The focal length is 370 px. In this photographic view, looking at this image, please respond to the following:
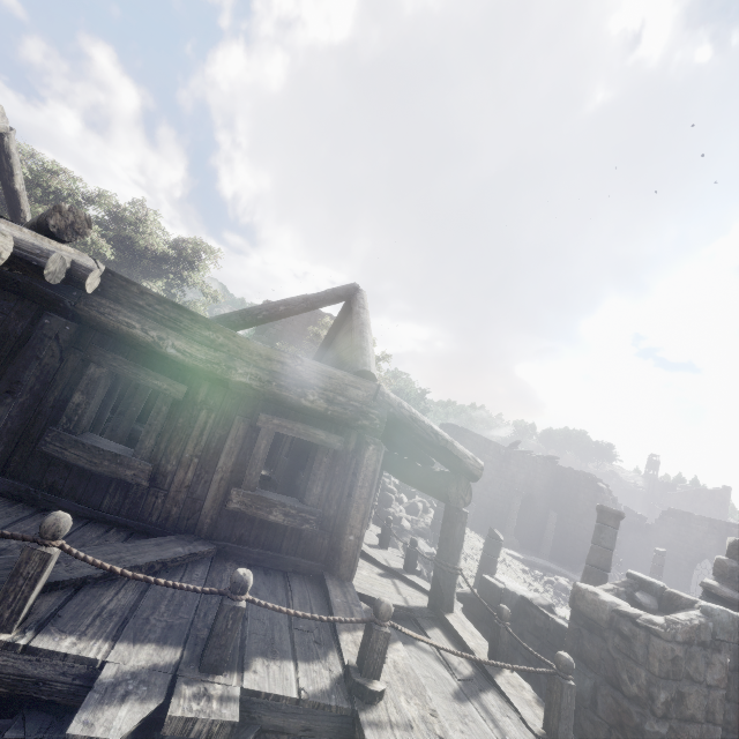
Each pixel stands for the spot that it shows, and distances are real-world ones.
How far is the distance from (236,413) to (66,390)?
2146 mm

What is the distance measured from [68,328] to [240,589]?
414cm

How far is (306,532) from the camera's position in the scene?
5.57m

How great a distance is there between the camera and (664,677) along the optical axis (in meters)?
4.66

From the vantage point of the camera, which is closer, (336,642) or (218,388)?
(336,642)

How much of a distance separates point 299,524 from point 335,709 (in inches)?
95.4

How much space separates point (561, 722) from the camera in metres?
3.91

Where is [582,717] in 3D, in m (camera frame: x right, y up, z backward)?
(2.99, -4.89, -5.19)

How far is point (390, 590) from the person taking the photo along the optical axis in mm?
6477

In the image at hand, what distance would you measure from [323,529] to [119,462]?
2.97m

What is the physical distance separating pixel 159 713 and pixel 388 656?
2710 millimetres

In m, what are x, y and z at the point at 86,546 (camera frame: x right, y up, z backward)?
(-3.12, -1.95, -4.06)

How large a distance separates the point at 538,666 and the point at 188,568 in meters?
6.08

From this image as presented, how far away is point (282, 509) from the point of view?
17.6ft

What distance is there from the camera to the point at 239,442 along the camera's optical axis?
17.8 feet

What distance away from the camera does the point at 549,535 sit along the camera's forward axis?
84.6 feet

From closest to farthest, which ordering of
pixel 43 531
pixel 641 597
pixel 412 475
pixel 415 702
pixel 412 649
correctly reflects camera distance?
pixel 43 531
pixel 415 702
pixel 412 649
pixel 641 597
pixel 412 475

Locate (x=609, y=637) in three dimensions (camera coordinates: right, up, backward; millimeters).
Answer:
(3430, -3843, -5289)

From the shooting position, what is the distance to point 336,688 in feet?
11.2

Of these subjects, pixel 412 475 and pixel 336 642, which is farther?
pixel 412 475

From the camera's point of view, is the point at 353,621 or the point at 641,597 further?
the point at 641,597

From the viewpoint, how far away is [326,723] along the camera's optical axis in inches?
125

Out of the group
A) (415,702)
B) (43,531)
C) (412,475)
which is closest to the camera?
(43,531)
